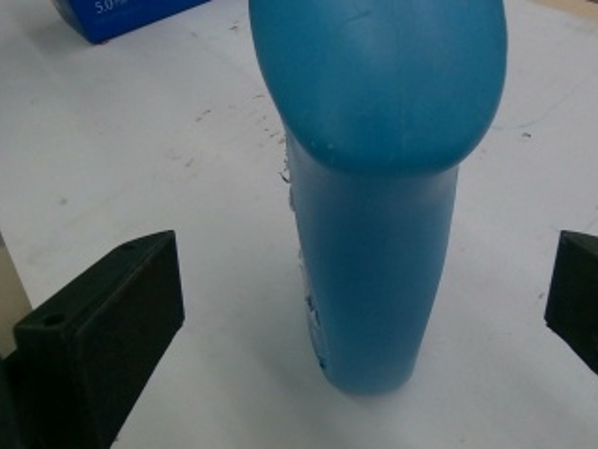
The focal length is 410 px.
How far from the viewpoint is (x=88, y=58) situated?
0.420 m

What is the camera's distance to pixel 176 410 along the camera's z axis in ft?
0.637

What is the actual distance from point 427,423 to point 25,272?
0.803 feet

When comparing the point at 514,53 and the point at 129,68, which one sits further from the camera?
the point at 129,68

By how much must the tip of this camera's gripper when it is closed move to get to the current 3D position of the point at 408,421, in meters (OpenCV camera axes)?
(0.033, 0.082, 0.066)

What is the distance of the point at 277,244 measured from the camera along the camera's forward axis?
0.248 meters

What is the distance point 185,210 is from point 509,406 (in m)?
0.216

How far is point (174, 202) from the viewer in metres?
0.280

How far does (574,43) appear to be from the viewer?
0.350 m

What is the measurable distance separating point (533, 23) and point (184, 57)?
34.2 cm

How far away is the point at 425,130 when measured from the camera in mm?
70

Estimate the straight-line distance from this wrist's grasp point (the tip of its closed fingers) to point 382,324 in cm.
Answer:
3.2

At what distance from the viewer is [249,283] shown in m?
0.233

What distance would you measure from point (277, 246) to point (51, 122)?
0.803 feet

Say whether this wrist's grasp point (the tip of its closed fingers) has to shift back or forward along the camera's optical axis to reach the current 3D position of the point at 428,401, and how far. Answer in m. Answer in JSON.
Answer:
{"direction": "forward", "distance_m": 0.070}

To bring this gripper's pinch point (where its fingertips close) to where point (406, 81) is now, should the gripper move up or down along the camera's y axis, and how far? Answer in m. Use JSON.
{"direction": "up", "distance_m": 0.031}

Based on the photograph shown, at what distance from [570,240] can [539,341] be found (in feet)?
0.434

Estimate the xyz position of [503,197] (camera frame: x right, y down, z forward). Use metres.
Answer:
(0.131, -0.017, 0.250)

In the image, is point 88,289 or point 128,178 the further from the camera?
point 128,178

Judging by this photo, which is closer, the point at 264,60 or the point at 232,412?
the point at 264,60

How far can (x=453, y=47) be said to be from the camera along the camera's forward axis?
6.8cm

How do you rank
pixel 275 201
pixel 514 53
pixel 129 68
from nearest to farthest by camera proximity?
pixel 275 201
pixel 514 53
pixel 129 68

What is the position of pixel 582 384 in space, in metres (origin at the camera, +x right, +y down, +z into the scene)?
(0.130, 0.073, 0.177)

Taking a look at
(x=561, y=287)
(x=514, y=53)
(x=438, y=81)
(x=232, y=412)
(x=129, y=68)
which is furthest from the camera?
(x=129, y=68)

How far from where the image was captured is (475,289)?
213mm

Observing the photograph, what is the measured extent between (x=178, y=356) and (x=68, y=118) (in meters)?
0.253

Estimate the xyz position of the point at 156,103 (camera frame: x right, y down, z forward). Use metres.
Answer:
(-0.122, -0.104, 0.356)
